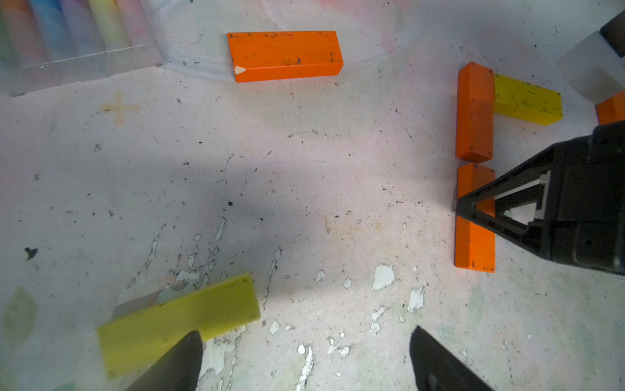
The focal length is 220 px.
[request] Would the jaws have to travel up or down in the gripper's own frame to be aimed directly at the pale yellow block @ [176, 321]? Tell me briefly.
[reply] The gripper should go down.
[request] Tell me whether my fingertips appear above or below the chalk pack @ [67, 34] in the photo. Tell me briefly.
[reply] In the photo, the fingertips are below the chalk pack @ [67, 34].
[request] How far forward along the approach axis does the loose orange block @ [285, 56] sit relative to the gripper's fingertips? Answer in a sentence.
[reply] Moving straight along its axis, the tool tip reaches the level of the loose orange block @ [285, 56] after 13.9 centimeters.
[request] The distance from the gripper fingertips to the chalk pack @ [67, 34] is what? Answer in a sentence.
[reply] Right now, the chalk pack @ [67, 34] is 22.1 centimeters from the gripper tips.
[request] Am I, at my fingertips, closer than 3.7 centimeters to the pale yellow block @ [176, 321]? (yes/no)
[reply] no
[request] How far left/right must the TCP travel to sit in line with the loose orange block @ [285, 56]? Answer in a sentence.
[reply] To be in line with the loose orange block @ [285, 56], the fingertips should slide 1.5 centimeters left.
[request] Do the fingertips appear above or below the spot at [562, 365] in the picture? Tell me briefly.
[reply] In the picture, the fingertips are above the spot at [562, 365].
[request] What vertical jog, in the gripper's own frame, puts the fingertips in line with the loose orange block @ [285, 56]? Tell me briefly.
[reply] It's 11.0 centimeters up in the gripper's frame.
